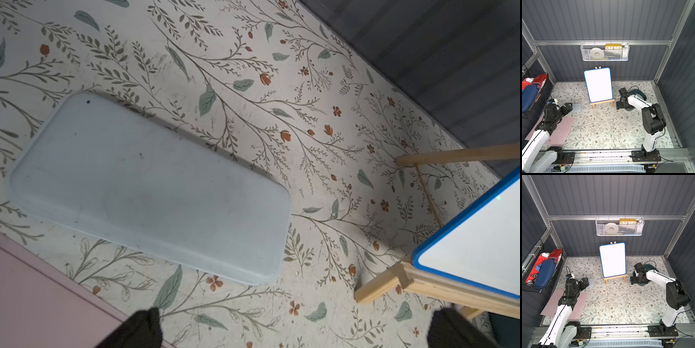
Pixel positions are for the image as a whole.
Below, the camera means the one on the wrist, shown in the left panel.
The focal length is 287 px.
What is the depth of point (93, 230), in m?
0.199
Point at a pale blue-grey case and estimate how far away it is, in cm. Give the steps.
Pixel: (157, 187)
Edge pixels: (135, 249), (174, 126)
Apparent size = √((174 - 135)² + (249 - 126)²) = 129 px
True size ≈ 9.6 cm
Depth = focal length × true size / apparent size = 287 × 9.6 / 129 = 21.4 cm
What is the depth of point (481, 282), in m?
0.306
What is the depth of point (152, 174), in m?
0.222
